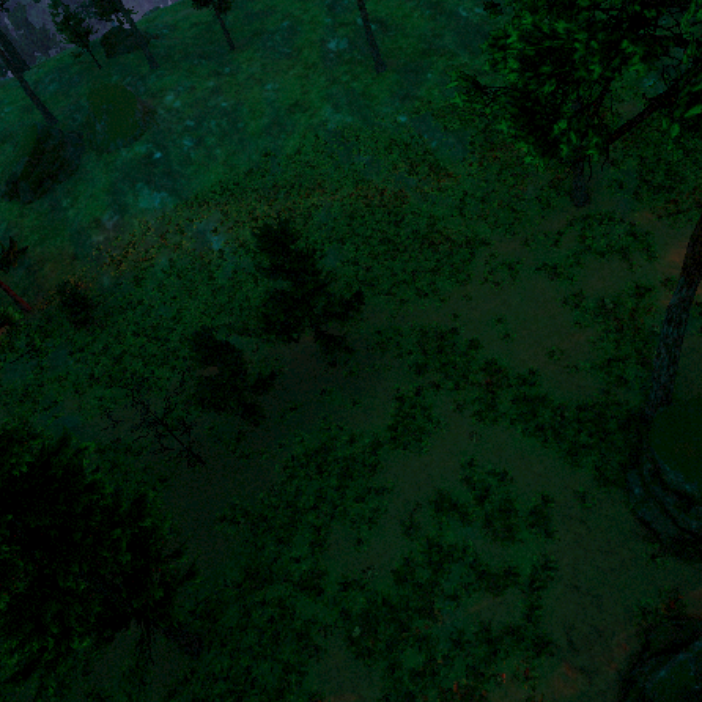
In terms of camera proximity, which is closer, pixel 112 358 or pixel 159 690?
pixel 159 690

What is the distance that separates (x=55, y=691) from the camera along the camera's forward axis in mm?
19587

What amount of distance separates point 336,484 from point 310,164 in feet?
77.3

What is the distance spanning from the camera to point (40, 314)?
34049 mm

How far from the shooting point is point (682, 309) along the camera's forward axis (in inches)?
581

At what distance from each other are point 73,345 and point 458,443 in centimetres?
2393

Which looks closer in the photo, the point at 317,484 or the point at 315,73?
the point at 317,484

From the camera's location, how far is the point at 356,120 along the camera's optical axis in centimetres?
3658

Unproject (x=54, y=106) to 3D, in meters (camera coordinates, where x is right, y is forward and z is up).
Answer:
(-27.89, 47.04, 23.28)

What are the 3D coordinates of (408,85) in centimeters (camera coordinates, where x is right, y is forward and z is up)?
(446, 3661, 2059)

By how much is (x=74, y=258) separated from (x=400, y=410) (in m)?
26.8

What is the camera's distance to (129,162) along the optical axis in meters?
38.6

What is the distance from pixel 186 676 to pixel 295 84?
39.3 metres

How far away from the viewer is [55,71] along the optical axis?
49.3 meters

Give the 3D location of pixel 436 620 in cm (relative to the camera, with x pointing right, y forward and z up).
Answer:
(292, 1776, -883)

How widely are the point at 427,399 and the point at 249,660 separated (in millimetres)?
11761

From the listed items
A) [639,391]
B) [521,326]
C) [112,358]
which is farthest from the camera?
[112,358]

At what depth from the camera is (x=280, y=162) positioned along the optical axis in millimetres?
36656

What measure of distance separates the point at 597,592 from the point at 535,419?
6549 millimetres

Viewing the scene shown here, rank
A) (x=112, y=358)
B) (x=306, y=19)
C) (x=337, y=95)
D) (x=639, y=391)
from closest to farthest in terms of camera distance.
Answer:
(x=639, y=391)
(x=112, y=358)
(x=337, y=95)
(x=306, y=19)

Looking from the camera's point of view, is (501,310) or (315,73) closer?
(501,310)

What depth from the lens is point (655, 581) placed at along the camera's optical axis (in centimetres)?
1640

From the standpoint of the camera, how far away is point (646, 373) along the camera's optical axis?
2048 cm
